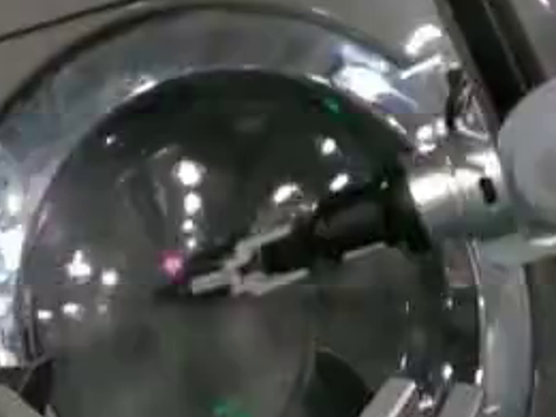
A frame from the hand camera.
From where this photo was taken, how far away is the surface at (110,304)? Tell me briefly. -> The surface at (110,304) sits about 0.604 m away.
Please report the distance between the lens and the dryer door at (202,210). Tell me briefly. -> It's about 0.640 m away.
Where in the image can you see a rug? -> I can't find the rug in this picture.
If I'm looking through this camera, how far away is the surface at (257,37)? Tell me briefly. -> It's about 0.646 m away.
